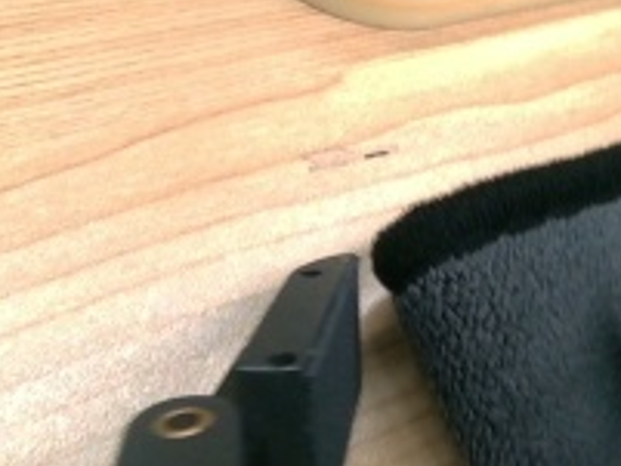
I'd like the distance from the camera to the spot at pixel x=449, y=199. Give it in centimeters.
11 cm
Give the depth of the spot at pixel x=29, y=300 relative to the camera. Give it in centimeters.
11 cm
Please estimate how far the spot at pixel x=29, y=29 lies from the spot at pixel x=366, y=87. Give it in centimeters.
7 cm
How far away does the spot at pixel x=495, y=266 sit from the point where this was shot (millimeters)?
99 mm
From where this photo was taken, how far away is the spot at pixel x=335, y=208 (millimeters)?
129 mm
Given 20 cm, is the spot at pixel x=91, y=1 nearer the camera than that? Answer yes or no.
yes
